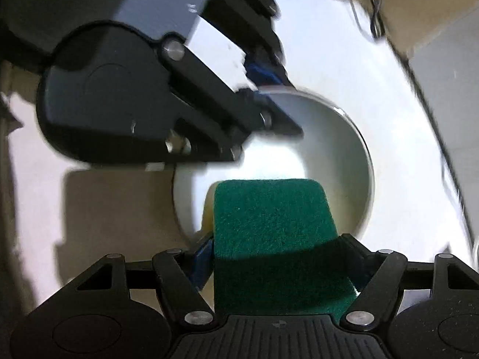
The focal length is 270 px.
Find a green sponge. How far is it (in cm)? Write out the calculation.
Pixel: (278, 255)
Endpoints: (213, 250), (339, 249)
Apparent span = √((339 - 213)² + (250 - 249)²) = 126 px
Actual span ≈ 5.6 cm
Distance from the camera = focal length × actual span / apparent span = 270 × 5.6 / 126 = 12.0 cm
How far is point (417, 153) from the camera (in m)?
0.353
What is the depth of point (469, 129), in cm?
31.6
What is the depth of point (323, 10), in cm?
35.2
